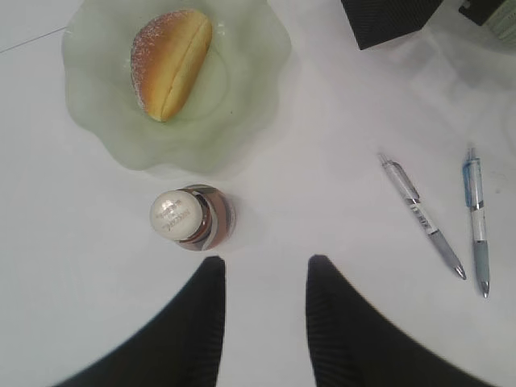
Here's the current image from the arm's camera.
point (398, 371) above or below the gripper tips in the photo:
below
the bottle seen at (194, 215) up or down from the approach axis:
down
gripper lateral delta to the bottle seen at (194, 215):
4.4 centimetres left
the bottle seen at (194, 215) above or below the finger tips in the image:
above
